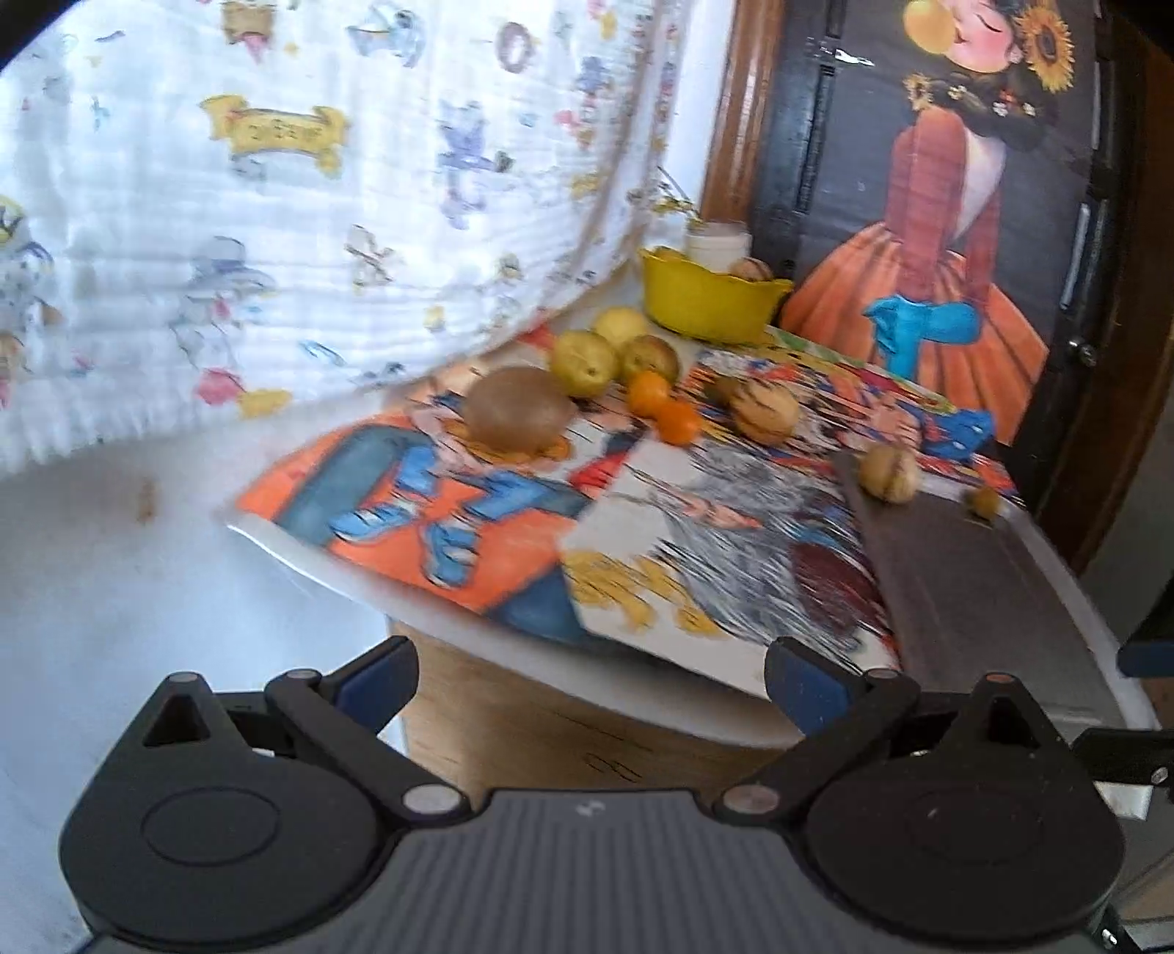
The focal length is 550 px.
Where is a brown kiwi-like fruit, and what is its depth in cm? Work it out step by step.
Pixel: (519, 413)
Endpoints: (461, 401), (570, 424)
Size in pixels = sqrt((570 - 461)^2 + (424 - 401)^2) = 111 px
Physical size: about 6.6 cm
Depth = focal length * physical size / size in pixels = 550 * 6.6 / 111 = 32.7 cm
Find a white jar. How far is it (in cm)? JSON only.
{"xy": [715, 241], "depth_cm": 59.9}
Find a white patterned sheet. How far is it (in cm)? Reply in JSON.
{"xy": [294, 183], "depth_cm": 16.1}
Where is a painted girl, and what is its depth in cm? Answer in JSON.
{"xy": [947, 220], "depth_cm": 77.4}
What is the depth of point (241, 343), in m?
0.18
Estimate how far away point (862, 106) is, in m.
0.72
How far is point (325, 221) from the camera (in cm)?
18.6
